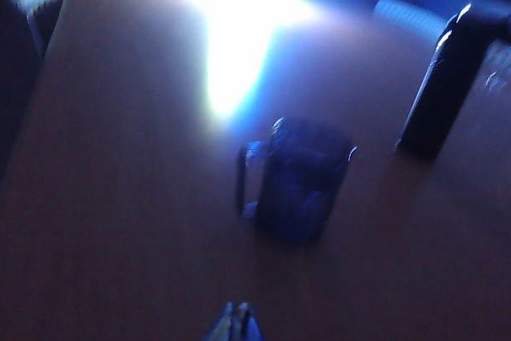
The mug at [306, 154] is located 162 mm from the end effector's fingertips.
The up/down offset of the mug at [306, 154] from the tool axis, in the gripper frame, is 29 mm up.
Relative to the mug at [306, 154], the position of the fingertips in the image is lower.
